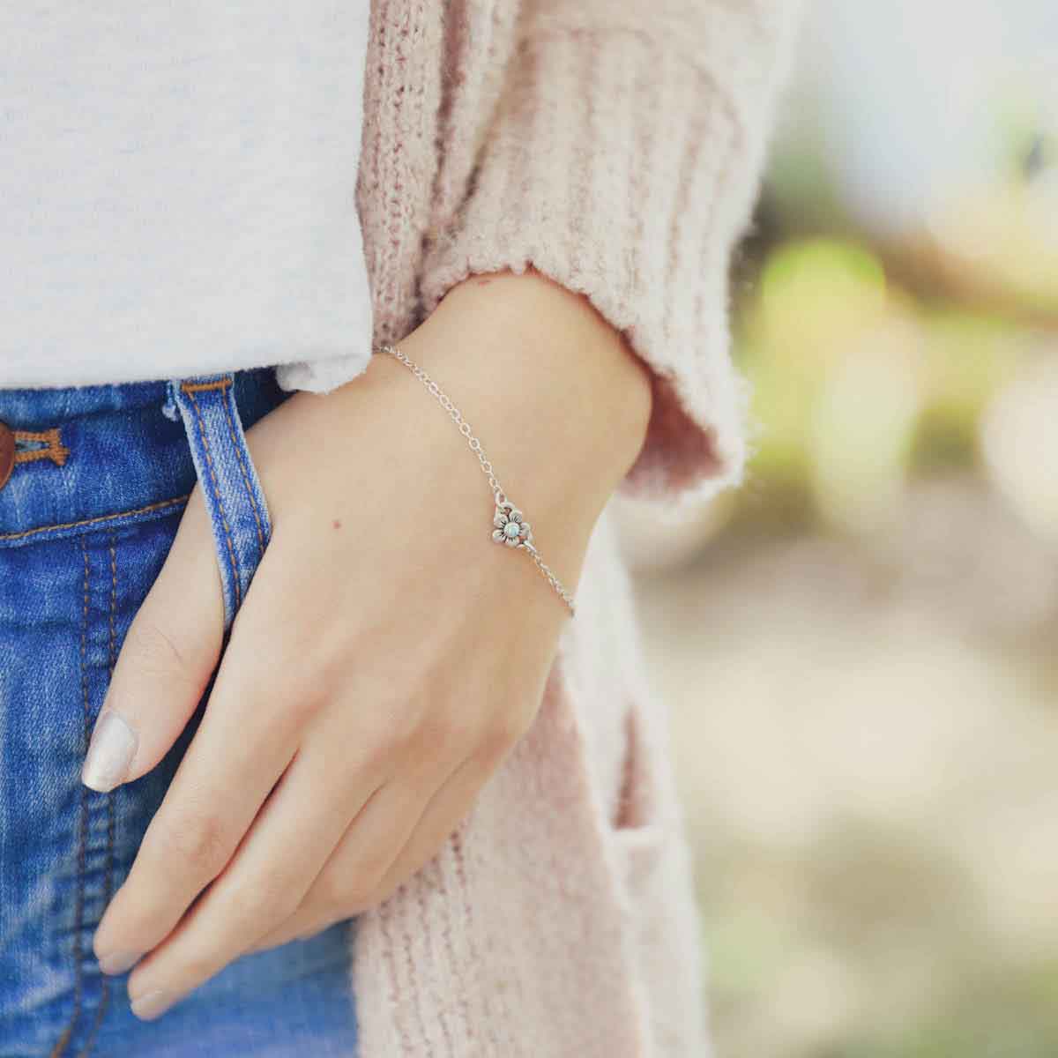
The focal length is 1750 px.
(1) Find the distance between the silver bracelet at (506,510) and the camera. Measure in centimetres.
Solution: about 37.6 centimetres
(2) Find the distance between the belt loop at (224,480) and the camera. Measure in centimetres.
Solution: about 36.3 centimetres
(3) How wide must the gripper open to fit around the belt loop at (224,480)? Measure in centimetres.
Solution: about 1.2 centimetres
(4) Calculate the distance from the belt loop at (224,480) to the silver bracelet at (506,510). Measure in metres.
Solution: about 0.060 metres
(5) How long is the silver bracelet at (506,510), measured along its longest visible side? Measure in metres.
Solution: about 0.069 metres
